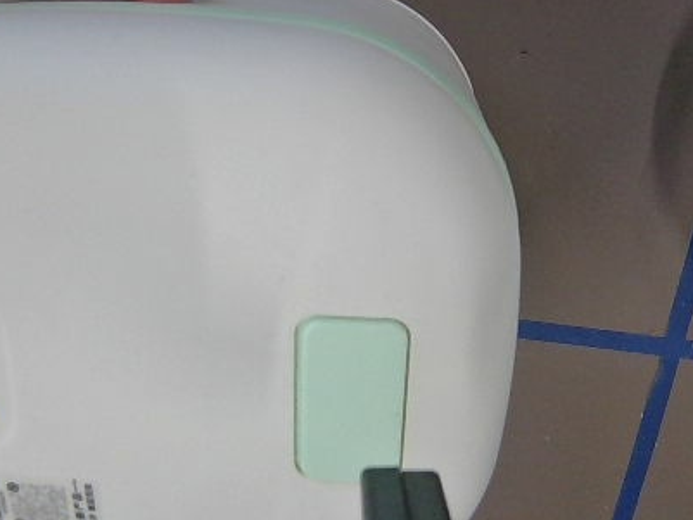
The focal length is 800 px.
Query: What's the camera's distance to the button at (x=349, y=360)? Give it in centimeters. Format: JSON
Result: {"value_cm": 18.0}
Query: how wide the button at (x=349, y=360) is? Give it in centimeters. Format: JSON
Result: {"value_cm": 2.5}
